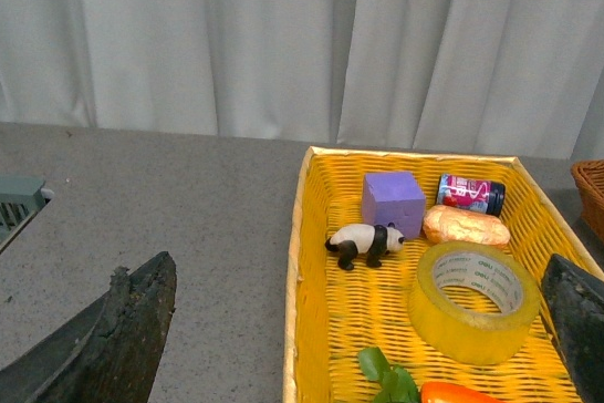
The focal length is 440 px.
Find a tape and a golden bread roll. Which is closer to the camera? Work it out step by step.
Tape: pixel (476, 338), depth ≈ 37.1 cm
Golden bread roll: pixel (446, 224), depth ≈ 48.8 cm
Depths: 37.1 < 48.8
Answer: tape
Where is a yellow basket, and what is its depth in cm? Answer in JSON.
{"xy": [341, 312], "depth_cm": 43.2}
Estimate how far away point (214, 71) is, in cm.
68.9
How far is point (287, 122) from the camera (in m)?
0.719
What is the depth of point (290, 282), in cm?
37.3
